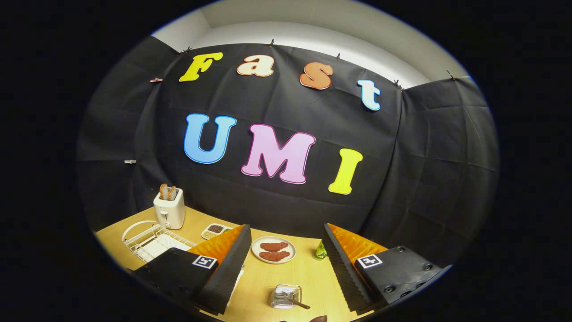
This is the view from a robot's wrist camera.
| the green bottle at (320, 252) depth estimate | 51.2 cm. |
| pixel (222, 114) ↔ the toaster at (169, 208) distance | 61.4 cm. |
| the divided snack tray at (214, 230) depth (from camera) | 57.5 cm. |
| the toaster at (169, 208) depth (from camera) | 44.3 cm. |
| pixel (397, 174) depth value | 80.5 cm. |
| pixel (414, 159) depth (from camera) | 69.1 cm. |
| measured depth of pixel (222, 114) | 70.6 cm. |
